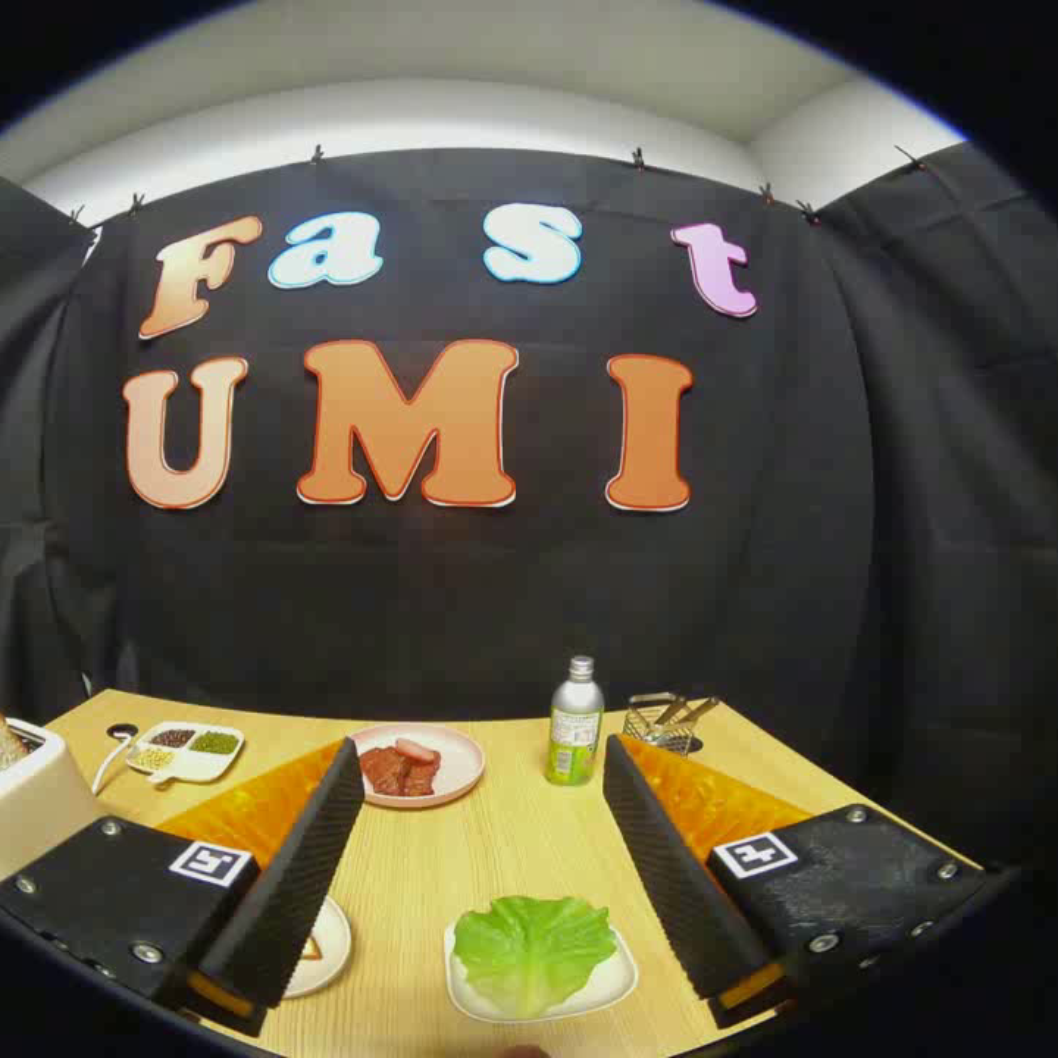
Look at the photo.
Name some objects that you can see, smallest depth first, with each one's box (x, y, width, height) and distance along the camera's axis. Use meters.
- white divided tray: [125, 721, 119, 64], 0.481 m
- green labeled bottle: [547, 655, 57, 131], 0.508 m
- metal wire basket: [623, 692, 96, 63], 0.518 m
- red meat slice: [360, 748, 51, 48], 0.524 m
- white round plate: [351, 723, 134, 85], 0.583 m
- blue letter: [269, 212, 115, 77], 0.734 m
- blue letter: [483, 203, 99, 81], 0.738 m
- orange letter: [138, 216, 125, 123], 0.738 m
- orange letter: [297, 339, 222, 168], 0.762 m
- orange letter: [123, 357, 124, 153], 0.774 m
- orange letter: [605, 356, 87, 155], 0.789 m

